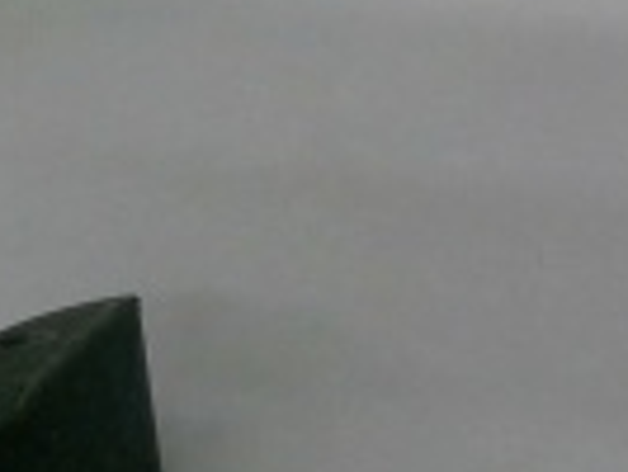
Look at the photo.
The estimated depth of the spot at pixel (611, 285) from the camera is 108 mm.
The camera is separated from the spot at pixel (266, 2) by 136 mm.
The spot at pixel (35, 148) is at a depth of 130 mm.
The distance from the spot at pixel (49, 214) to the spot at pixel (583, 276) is 60 mm.
